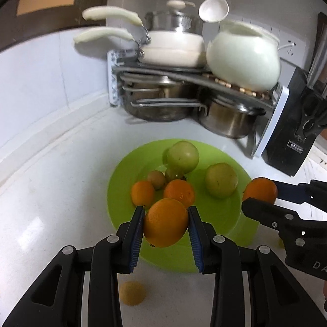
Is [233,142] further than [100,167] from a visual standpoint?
Yes

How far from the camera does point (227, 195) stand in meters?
0.20

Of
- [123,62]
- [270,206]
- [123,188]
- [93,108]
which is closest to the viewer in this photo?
[270,206]

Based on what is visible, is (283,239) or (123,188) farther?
(123,188)

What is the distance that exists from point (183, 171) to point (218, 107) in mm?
180

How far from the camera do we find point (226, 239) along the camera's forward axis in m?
0.07

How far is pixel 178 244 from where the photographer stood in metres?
0.16

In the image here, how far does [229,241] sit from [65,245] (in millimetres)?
191

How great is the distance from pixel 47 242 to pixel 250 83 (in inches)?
15.85

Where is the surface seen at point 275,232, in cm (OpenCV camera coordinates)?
(17.7, 10.6, 17.6)

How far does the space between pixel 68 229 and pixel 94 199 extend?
0.197 ft

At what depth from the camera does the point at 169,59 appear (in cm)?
27.3

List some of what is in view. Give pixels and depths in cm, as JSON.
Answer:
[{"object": "green plate", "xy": [220, 221], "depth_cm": 18.8}, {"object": "black knife block", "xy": [293, 141], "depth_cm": 23.4}, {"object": "metal rack", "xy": [169, 74], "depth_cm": 27.2}, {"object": "cream pot", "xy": [243, 62], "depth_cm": 19.1}, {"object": "white counter", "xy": [42, 201], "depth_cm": 18.7}, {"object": "small yellowish fruit", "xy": [133, 293], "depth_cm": 10.5}]

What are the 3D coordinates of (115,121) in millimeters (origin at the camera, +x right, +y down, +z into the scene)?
(-117, -104, 362)

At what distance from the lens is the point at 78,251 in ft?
0.22

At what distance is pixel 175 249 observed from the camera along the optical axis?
151 millimetres

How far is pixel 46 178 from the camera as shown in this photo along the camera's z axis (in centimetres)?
21.9

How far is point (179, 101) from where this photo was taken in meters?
0.31
